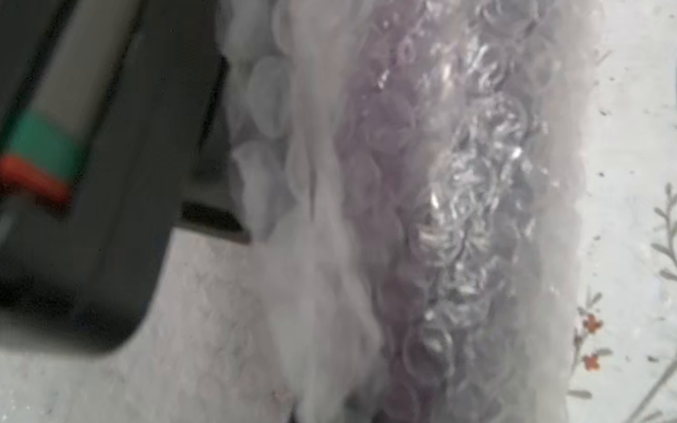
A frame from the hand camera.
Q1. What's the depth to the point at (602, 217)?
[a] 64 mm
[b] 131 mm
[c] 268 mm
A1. b

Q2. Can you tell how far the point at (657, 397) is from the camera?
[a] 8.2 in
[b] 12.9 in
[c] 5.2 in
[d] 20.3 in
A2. c

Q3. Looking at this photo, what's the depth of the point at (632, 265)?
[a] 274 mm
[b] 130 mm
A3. b

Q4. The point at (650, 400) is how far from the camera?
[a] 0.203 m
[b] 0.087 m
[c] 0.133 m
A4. c

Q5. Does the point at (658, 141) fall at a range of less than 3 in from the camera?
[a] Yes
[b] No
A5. b

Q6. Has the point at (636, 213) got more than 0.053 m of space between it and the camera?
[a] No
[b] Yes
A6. b

